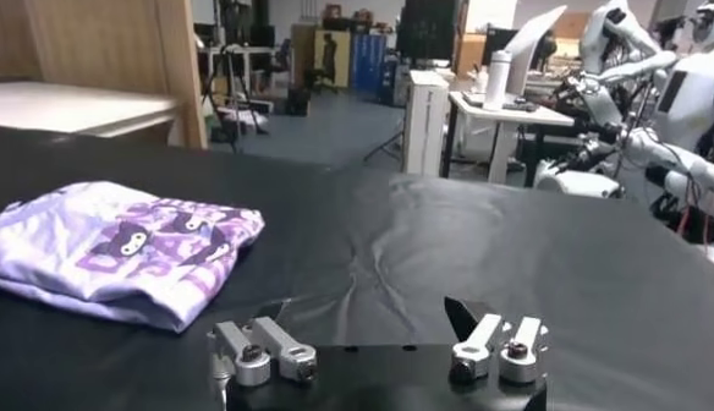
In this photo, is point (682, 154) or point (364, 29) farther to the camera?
point (364, 29)

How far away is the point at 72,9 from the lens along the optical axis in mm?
1512

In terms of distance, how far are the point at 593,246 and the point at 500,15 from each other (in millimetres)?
7164

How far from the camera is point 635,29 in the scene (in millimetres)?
2289

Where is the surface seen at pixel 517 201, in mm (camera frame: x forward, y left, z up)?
(631, -252, 7)

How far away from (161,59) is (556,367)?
1728 millimetres

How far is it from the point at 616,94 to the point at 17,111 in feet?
10.307

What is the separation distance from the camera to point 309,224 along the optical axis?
514 mm

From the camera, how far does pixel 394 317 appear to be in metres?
0.352

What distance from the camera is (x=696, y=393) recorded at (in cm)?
29.2

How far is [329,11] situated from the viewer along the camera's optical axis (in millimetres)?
6877

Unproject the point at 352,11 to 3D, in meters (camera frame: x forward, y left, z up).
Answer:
(6.885, 0.073, 3.302)

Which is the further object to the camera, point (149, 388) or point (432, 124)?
point (432, 124)

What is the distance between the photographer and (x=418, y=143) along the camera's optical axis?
138.8cm

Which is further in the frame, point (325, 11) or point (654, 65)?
point (325, 11)

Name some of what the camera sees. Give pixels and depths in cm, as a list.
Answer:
- shirt [111, 250]: 36.8 cm

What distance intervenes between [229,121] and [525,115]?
3.359 m

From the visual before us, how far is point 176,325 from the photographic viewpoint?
0.313 m
